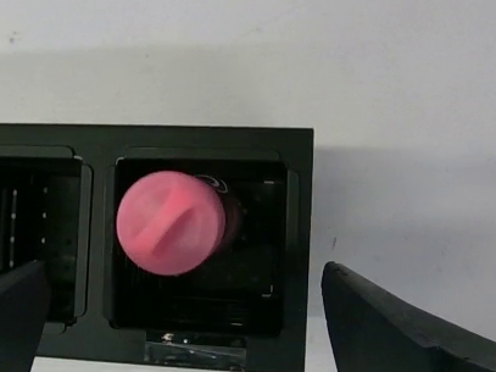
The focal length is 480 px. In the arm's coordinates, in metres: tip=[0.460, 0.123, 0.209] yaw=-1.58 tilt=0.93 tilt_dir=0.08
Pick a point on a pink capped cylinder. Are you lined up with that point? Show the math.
Pink capped cylinder: pixel (172, 222)
Spot straight below the gripper: (199, 267)
Error right in the picture ≈ -0.009 m
Error up in the picture ≈ 0.017 m
Picture right, in the arm's axes = (cos(yaw), sin(yaw)) = (cos(-1.58), sin(-1.58)) = (-0.009, -1.000)
Picture up, in the arm's axes = (-sin(yaw), cos(yaw)) = (1.000, -0.009)
Move = error right · picture right + error up · picture up = -0.009 · (-0.009, -1.000) + 0.017 · (1.000, -0.009) = (0.017, 0.009) m
Target = tip + move = (0.460, 0.123) + (0.017, 0.009) = (0.477, 0.132) m
Distance to move = √(0.017² + 0.009²) = 0.019 m
Lined up (within 0.02 m)? 0.019 < 0.02, so yes
